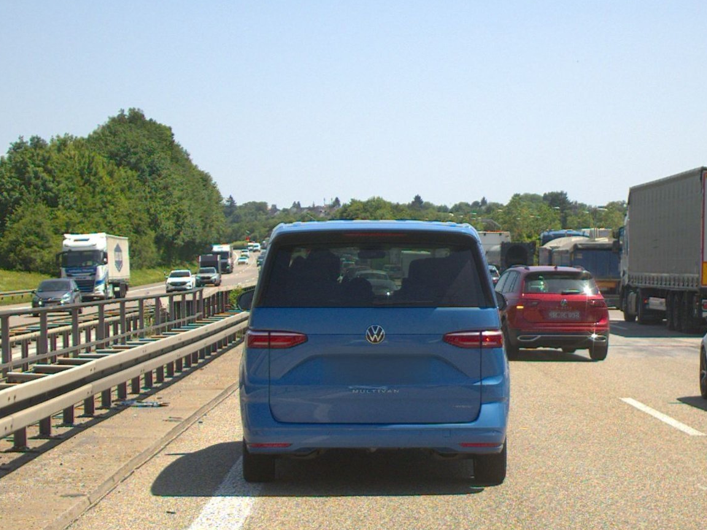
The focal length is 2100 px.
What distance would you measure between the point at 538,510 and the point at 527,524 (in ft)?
2.35

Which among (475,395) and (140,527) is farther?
(475,395)

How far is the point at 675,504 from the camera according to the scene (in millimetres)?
13907

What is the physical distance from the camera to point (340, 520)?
42.9ft

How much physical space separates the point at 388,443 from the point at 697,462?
13.0ft

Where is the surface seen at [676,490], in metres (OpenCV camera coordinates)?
(2.28, 1.59, 14.81)

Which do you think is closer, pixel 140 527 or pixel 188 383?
pixel 140 527

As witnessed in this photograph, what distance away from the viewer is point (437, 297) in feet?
46.4

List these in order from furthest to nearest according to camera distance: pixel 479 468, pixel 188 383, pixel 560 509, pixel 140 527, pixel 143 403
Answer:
pixel 188 383
pixel 143 403
pixel 479 468
pixel 560 509
pixel 140 527

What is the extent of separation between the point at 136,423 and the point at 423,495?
605 cm

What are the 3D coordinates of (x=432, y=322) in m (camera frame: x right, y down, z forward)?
(0.52, 0.38, 13.99)

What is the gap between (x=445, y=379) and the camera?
14.0 metres

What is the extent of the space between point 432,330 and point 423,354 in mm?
168

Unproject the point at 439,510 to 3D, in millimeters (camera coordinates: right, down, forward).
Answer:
(555, 1574, 13571)

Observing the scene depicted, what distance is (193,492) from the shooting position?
14.7 meters

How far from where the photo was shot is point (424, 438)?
45.5 feet

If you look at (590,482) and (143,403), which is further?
(143,403)

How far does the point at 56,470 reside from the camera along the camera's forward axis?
15287 mm

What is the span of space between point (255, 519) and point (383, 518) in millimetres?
804

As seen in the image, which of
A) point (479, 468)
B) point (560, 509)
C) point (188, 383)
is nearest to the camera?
point (560, 509)

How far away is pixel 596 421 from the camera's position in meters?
21.7

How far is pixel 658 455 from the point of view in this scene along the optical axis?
1741 cm

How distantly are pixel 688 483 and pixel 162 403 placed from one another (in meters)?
8.73
